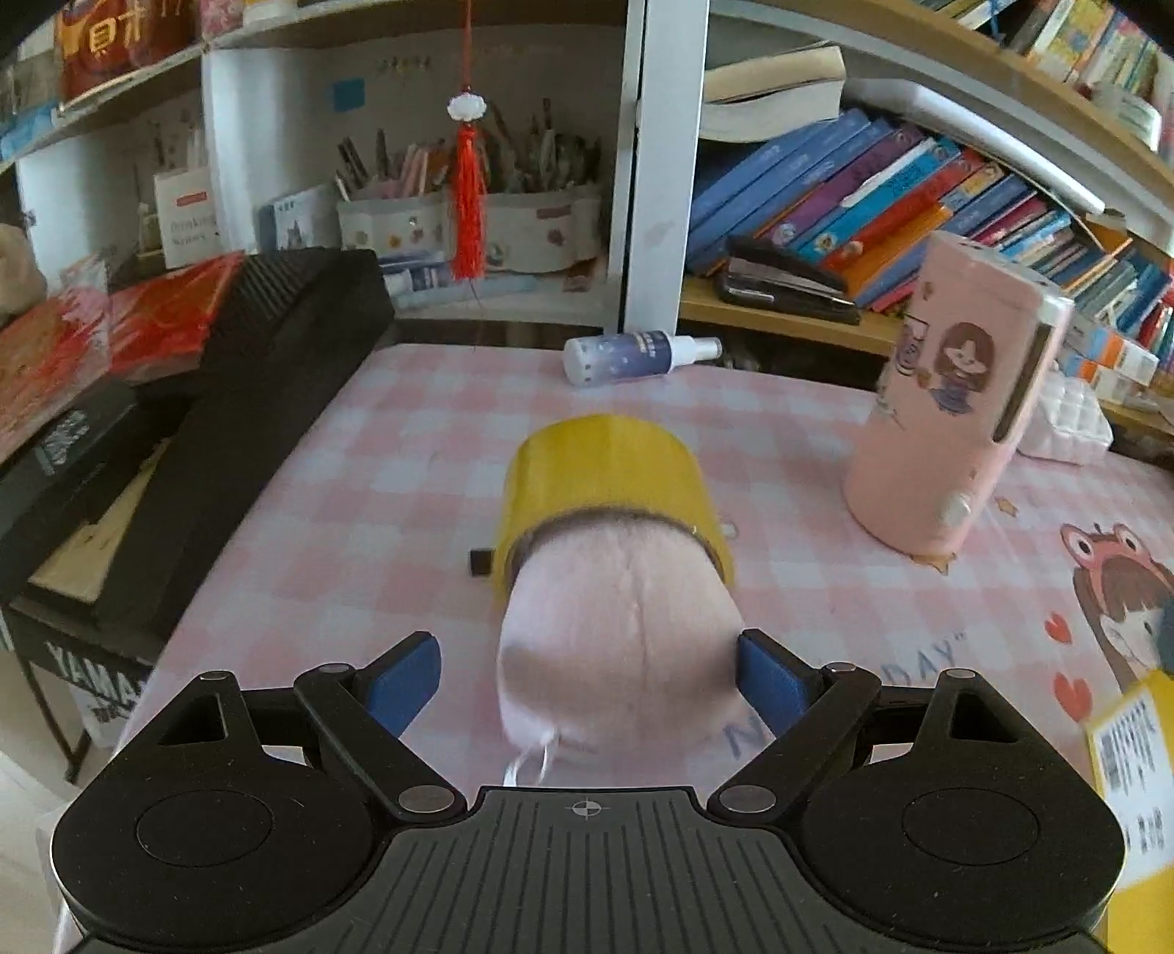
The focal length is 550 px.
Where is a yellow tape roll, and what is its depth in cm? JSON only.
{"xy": [602, 470], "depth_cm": 17.3}
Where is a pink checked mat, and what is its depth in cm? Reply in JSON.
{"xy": [412, 514], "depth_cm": 27.0}
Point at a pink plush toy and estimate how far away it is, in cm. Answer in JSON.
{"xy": [617, 624], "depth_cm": 14.5}
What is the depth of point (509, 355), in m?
0.403
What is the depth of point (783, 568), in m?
0.258
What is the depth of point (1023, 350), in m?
0.177
